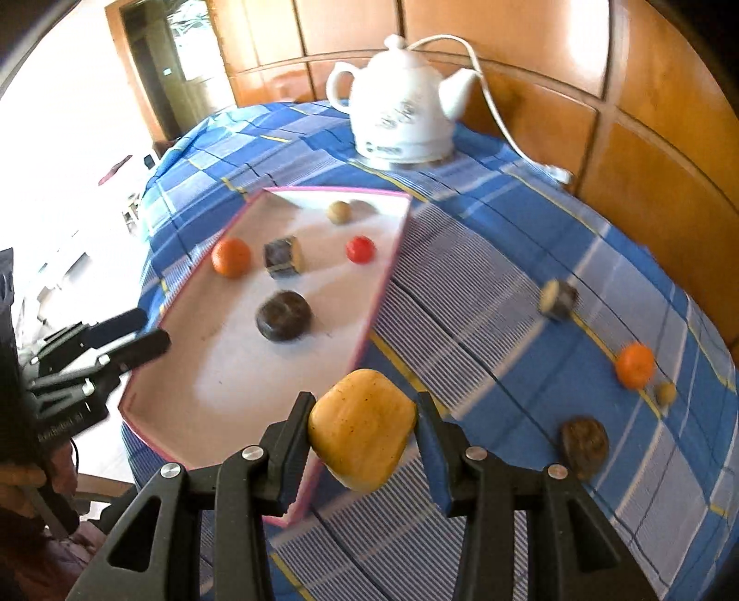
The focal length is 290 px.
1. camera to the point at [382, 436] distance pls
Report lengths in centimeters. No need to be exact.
10 cm
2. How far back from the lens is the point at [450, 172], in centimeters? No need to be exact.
34 cm
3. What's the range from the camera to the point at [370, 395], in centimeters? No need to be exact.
10 cm
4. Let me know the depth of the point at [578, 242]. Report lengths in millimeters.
256 mm
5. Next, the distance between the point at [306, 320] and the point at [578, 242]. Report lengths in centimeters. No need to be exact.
31 cm
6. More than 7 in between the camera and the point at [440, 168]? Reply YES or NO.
YES
